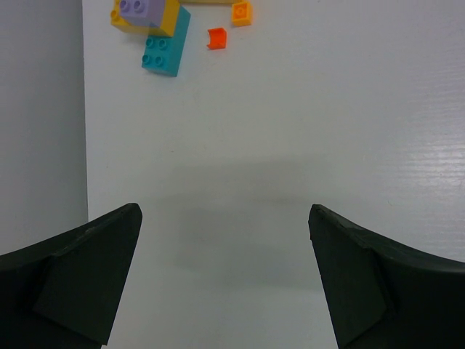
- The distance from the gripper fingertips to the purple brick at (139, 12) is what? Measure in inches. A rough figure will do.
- About 8 inches.
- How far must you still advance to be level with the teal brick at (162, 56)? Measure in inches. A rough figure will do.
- It's 7 inches.
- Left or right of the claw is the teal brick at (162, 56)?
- Going by the photo, left.
